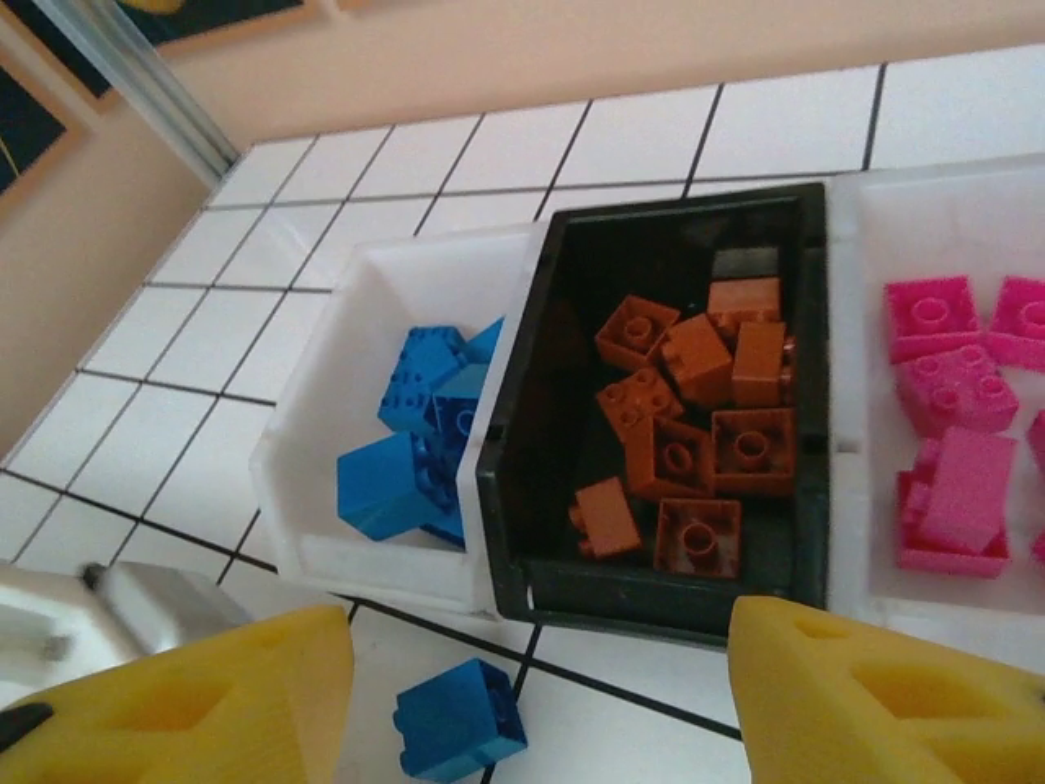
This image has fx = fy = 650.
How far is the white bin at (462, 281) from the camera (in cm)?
33.1
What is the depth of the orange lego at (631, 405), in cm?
29.7
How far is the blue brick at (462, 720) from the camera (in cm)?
25.1
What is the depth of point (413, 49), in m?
0.528
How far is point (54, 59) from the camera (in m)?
0.597
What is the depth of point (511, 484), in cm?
25.1
